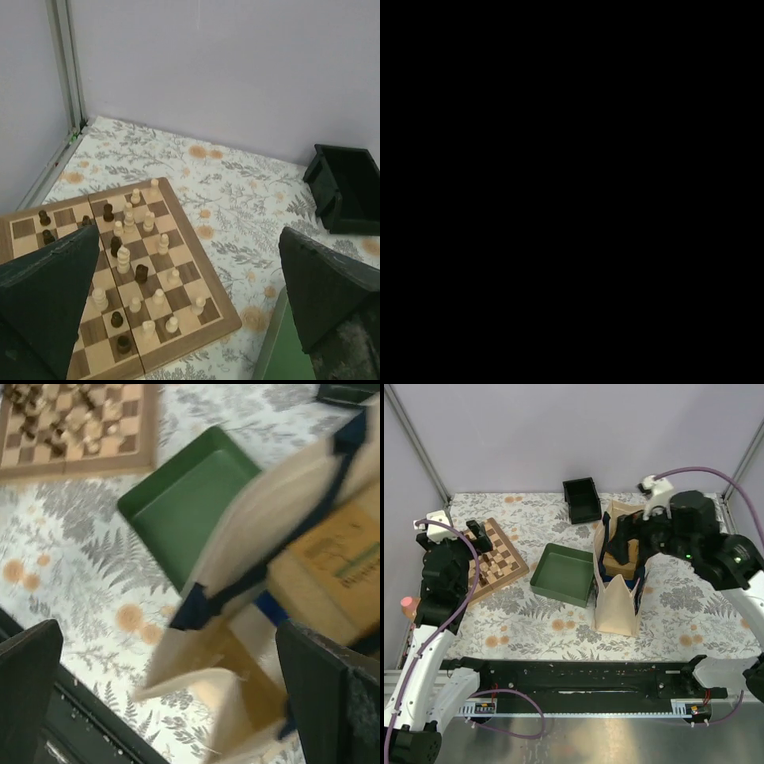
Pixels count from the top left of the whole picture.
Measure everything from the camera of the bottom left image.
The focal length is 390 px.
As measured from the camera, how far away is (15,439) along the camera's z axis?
642 mm

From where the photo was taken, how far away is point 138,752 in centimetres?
50.7

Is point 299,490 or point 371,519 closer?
point 299,490

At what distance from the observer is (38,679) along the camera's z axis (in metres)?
0.123

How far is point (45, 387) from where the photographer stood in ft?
2.147

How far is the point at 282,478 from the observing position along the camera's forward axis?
0.308 meters

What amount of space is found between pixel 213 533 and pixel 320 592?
0.751 feet

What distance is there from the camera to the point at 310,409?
1.879 ft

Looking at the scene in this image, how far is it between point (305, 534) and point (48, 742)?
0.443 m

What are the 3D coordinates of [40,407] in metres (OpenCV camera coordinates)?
(-0.254, -0.282, 0.645)

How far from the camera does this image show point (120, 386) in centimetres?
62.0

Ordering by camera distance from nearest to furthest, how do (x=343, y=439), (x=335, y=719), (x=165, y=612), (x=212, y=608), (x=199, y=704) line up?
1. (x=335, y=719)
2. (x=343, y=439)
3. (x=212, y=608)
4. (x=199, y=704)
5. (x=165, y=612)

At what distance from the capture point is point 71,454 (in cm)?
60.8

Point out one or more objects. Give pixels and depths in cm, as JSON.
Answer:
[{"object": "flat tan box", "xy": [365, 560], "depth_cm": 35.6}]

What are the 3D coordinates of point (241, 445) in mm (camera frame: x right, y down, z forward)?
(76, -189, 580)

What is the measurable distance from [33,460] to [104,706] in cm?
40.7

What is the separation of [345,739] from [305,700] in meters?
0.027

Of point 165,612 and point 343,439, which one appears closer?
point 343,439
